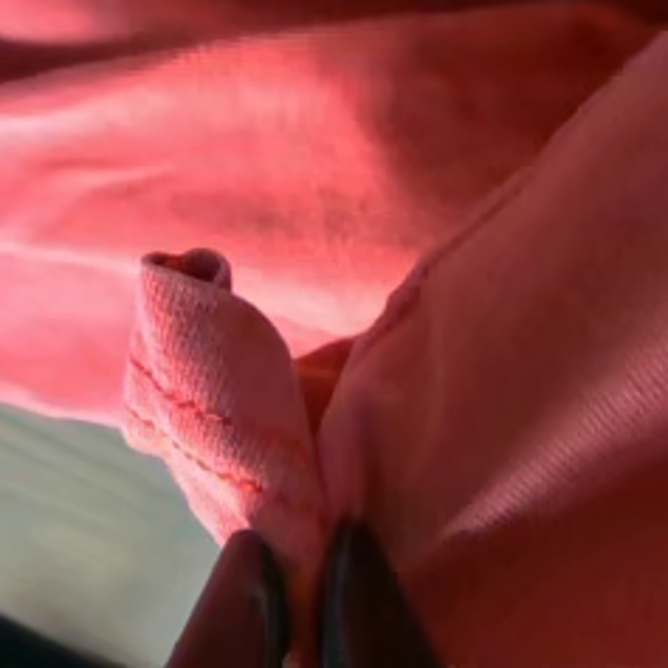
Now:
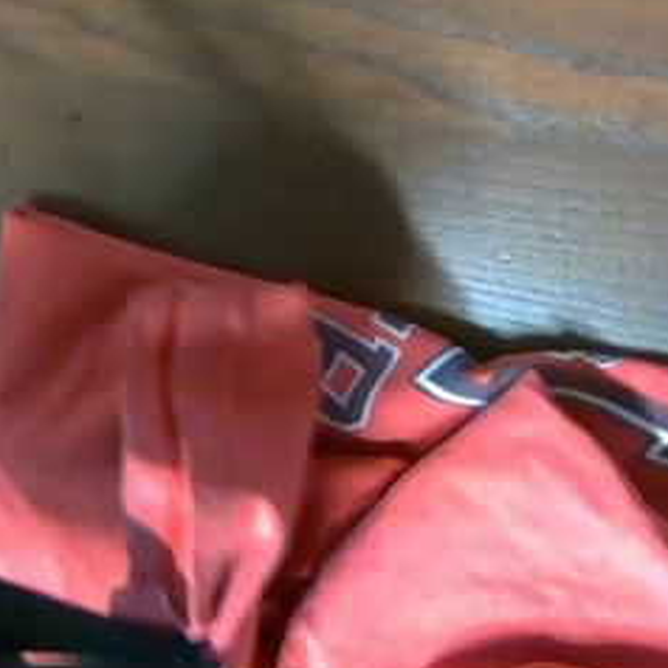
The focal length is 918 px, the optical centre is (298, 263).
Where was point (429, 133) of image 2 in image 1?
out of view
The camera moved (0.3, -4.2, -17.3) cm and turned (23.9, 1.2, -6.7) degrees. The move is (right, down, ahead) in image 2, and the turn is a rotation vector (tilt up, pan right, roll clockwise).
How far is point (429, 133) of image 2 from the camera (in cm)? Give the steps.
In image 1: out of view, so can't triangulate
Estimated depth ~ 28.6 cm
